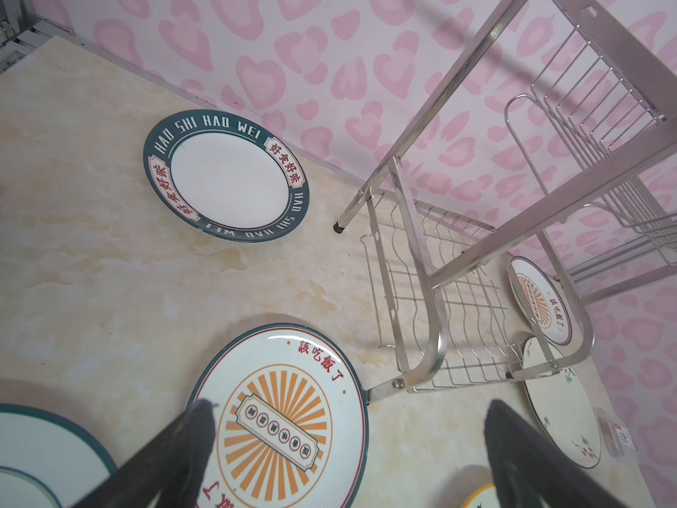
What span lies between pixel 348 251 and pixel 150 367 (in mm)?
272

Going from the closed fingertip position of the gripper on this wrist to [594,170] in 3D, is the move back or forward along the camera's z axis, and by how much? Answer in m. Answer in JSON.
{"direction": "forward", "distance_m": 0.063}

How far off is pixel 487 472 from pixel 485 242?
1.091 feet

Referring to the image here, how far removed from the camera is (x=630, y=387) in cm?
63.7

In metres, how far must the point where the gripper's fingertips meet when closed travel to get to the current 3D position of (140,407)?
0.23

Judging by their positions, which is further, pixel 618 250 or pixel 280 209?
pixel 618 250

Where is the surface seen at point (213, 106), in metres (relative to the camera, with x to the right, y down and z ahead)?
(-0.197, -0.217, 0.455)

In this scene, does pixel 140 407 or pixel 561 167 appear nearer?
pixel 140 407

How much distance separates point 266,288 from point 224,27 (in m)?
0.33

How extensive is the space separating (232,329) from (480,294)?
18.36 inches

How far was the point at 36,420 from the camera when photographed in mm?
193

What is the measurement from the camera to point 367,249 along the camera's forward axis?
0.42m

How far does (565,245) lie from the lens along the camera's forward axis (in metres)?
0.71

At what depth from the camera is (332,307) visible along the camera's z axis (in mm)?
374

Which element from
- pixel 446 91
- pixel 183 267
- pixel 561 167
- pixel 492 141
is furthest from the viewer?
pixel 561 167

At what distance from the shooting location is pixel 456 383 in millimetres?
415

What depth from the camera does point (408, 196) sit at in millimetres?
303

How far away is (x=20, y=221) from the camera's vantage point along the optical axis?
25.7 cm

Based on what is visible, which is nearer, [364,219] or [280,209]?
[280,209]

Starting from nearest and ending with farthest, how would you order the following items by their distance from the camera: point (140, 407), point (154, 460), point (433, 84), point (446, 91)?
point (154, 460) < point (140, 407) < point (446, 91) < point (433, 84)

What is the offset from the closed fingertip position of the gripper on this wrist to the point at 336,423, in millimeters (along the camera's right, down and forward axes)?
(-4, 116, 206)

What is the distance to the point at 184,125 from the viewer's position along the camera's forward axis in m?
0.37

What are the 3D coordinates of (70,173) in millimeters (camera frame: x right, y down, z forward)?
(-271, -76, 295)

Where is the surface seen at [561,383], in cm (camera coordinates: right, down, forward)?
(44.2, 23.9, 54.8)

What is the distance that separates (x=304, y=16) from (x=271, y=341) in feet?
1.25

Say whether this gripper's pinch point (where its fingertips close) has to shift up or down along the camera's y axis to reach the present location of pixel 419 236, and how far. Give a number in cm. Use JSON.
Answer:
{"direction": "up", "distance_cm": 6.7}

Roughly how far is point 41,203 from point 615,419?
947mm
